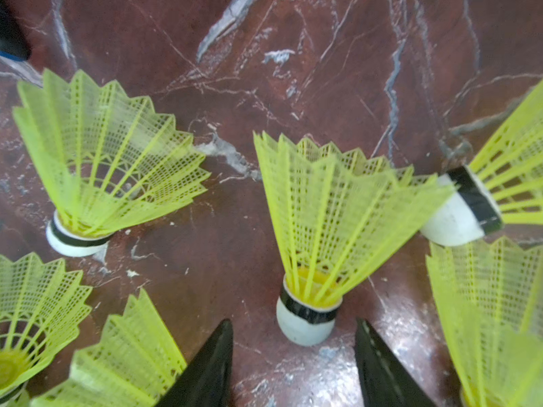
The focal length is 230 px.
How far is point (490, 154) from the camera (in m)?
0.082
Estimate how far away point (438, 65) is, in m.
0.105
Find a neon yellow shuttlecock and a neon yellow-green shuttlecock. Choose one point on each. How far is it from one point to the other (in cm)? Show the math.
Neon yellow shuttlecock: at (30, 310), depth ≈ 13.2 cm
Neon yellow-green shuttlecock: at (125, 370), depth ≈ 8.7 cm
Difference across the image ≈ 8.8 cm
Depth difference = 13.2 - 8.7 = 4.5 cm
Total distance = sqrt(difference across the image^2 + depth difference^2) = sqrt(8.8^2 + 4.5^2) = 9.9 cm
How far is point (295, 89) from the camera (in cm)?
11.6
